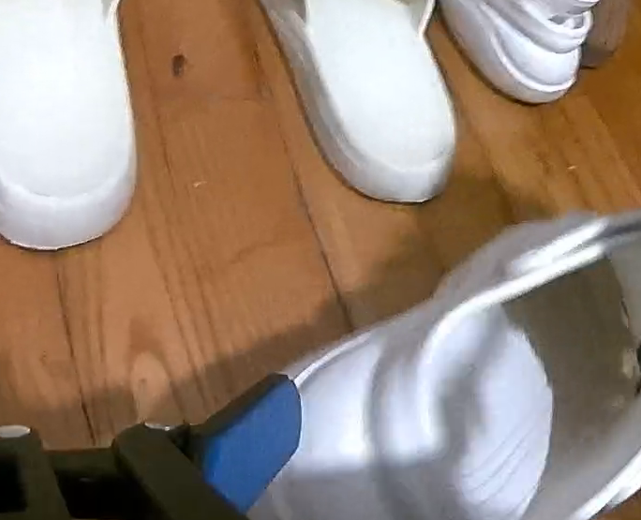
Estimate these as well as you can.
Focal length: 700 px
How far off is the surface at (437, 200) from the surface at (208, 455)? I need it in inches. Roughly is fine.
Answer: 12 in.
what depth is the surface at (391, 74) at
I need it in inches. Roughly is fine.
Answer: 16 in.
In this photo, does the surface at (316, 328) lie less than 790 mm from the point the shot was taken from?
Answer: Yes.
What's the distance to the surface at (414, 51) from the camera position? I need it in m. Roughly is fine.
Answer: 0.42 m.
